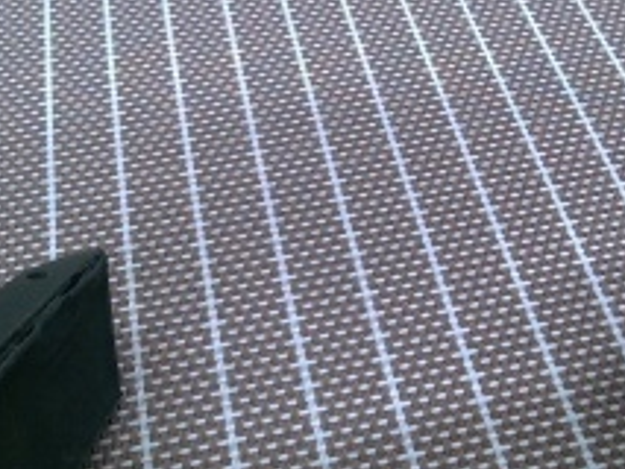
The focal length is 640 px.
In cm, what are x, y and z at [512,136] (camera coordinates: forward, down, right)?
(12.2, -1.9, 3.9)

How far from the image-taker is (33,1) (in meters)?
0.144

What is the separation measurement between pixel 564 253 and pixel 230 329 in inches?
2.32

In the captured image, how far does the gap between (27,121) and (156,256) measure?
4.2cm

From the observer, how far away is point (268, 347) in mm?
103

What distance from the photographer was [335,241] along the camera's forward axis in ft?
0.368

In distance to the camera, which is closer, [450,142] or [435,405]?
[435,405]

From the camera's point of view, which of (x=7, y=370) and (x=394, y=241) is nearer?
(x=7, y=370)

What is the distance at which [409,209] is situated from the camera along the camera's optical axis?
11.5 centimetres

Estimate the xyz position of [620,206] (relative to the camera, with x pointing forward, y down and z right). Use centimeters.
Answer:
(11.4, -0.5, 5.6)

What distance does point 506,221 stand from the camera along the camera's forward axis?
11.3 cm

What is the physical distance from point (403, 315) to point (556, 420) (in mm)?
28

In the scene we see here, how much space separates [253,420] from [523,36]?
97 millimetres

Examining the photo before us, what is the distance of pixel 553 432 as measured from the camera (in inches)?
3.75

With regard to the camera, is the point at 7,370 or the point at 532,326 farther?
the point at 532,326

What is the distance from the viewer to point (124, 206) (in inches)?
4.59

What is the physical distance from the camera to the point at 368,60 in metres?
0.133
